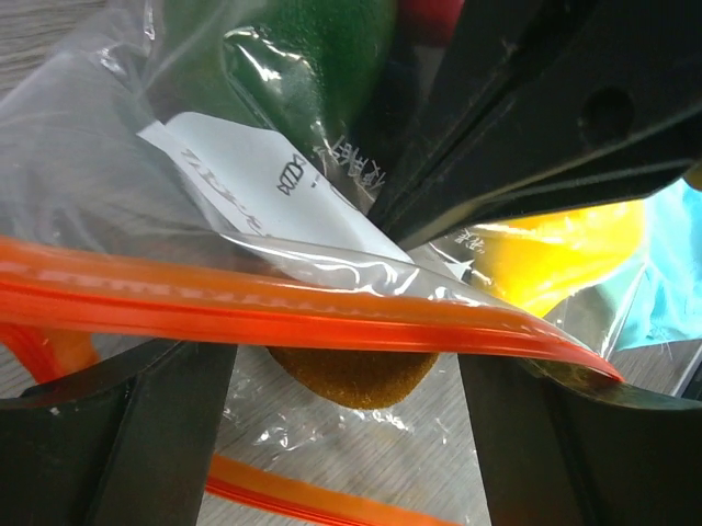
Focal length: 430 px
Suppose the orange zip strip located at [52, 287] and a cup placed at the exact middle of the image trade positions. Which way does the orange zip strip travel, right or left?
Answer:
Right
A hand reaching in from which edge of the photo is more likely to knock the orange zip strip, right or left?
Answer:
Left
